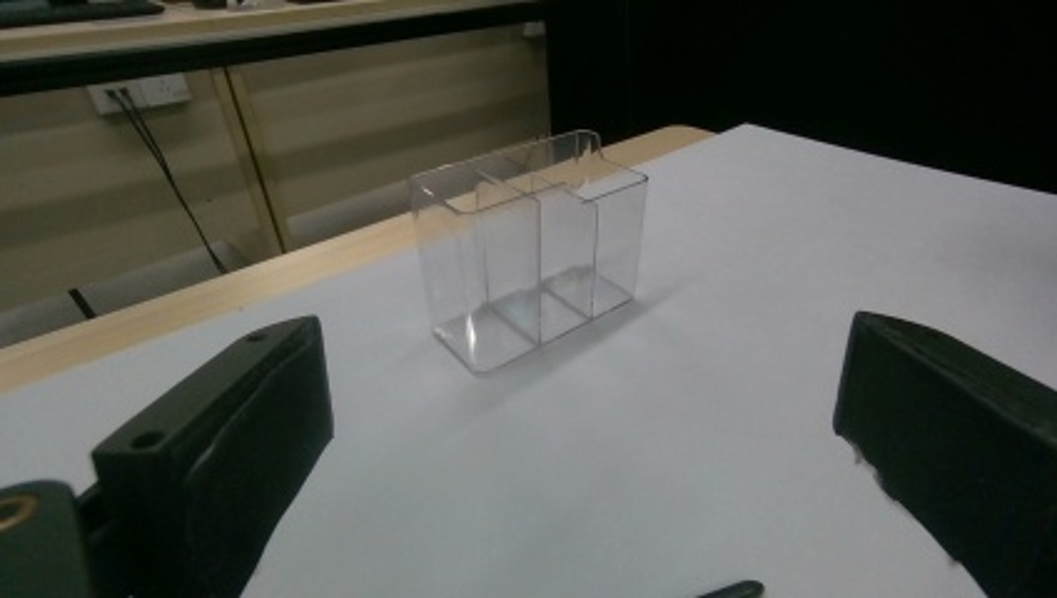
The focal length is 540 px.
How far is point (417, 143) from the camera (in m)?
1.601
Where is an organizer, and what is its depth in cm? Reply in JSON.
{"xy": [527, 213], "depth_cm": 26.5}
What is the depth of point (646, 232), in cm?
43.9
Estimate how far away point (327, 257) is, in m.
0.460
